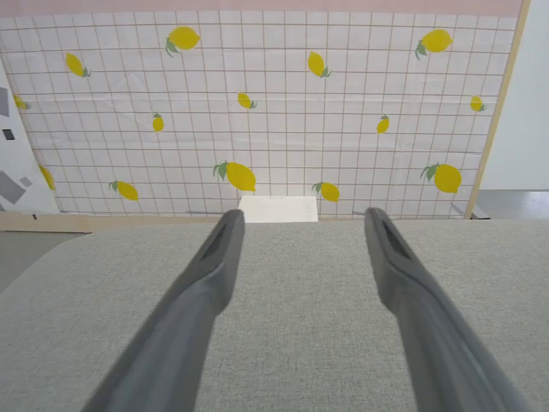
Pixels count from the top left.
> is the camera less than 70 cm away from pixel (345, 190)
no
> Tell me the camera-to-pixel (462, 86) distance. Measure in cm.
~73 cm
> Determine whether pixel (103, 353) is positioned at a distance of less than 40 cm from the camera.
yes
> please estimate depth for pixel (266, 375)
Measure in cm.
~21 cm
